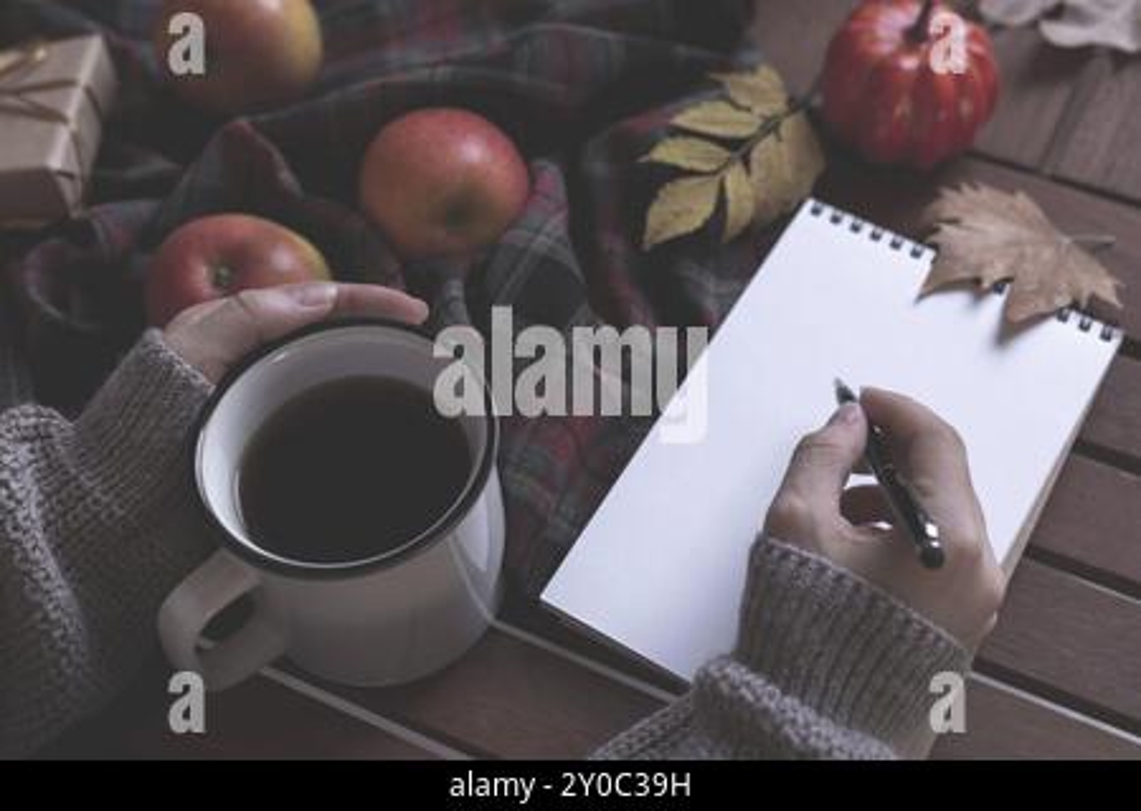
[INFO] the white enamel mug width across: 9.1 centimetres.
[INFO] the spiral notepad width across: 13.2 centimetres.
[INFO] the spiral notepad z distance from camera: 68.5 centimetres.
[INFO] 3D distance between the spiral notepad at (787,394) and the black pen at (898,492): 8.4 centimetres.
[INFO] length (the spiral notepad): 21.5 centimetres.
[INFO] the black pen at (898,492) camera range: 61.2 centimetres.
